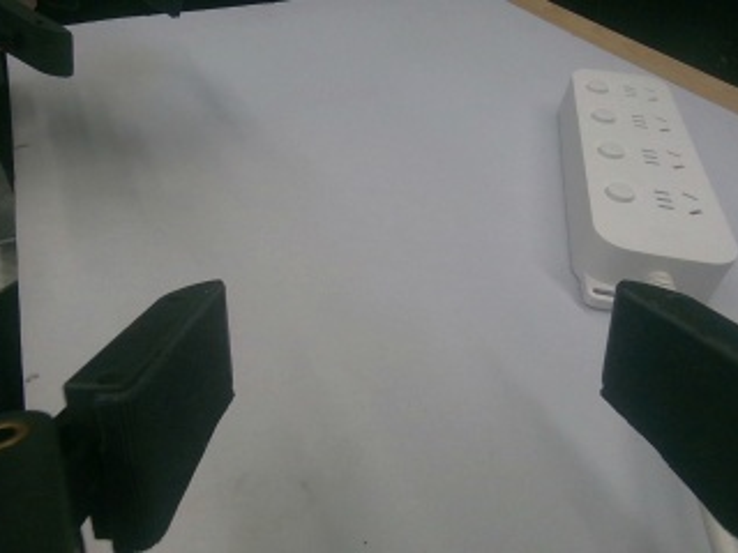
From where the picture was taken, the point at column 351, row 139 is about 34.6 cm away.
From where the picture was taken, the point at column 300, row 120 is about 36.1 cm away.
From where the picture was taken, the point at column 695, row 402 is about 7.8 cm away.
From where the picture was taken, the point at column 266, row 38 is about 46.7 cm away.
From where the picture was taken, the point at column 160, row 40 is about 45.1 cm away.
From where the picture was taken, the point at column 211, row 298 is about 8.6 cm away.
